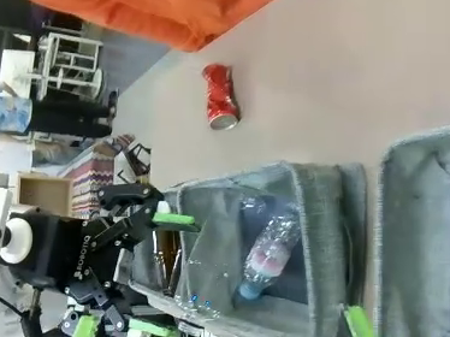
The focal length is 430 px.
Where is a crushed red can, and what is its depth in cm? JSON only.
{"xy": [223, 110], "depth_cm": 75.9}
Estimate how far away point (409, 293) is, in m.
0.402
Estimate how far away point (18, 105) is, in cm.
362.0
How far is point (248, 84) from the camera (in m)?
0.749
